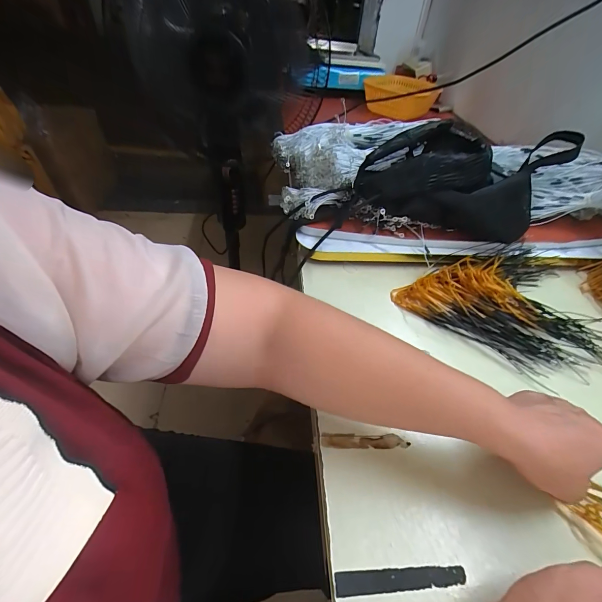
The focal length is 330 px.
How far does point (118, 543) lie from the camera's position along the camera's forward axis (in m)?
0.191

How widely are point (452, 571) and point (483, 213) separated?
0.460 meters

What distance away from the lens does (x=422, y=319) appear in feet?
1.486

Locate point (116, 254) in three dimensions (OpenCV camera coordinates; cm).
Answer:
(-10.8, -2.7, 19.1)

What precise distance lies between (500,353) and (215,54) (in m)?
0.664

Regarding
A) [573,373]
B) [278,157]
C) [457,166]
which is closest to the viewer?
[573,373]

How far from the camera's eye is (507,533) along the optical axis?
0.283 meters

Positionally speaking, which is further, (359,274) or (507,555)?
(359,274)

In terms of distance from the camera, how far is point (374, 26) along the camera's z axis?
1.283 m

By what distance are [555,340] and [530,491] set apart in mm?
206

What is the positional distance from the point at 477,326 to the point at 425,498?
23.6cm

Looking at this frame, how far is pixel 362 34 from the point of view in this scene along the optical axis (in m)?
1.303

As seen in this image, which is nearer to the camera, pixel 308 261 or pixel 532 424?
pixel 532 424

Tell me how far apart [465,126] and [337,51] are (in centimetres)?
86.1

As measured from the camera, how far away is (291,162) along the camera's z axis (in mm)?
630

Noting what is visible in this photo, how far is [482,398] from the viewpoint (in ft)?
0.849

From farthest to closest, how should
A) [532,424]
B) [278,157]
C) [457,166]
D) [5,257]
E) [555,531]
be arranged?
[278,157], [457,166], [555,531], [532,424], [5,257]

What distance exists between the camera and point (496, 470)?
0.316 metres

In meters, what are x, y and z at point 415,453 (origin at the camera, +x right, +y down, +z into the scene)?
(0.114, 0.151, 0.325)

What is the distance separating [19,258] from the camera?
0.155 meters

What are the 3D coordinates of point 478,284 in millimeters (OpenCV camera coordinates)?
(240, -22, 443)

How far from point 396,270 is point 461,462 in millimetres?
289

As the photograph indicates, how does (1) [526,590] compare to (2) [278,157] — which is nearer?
(1) [526,590]
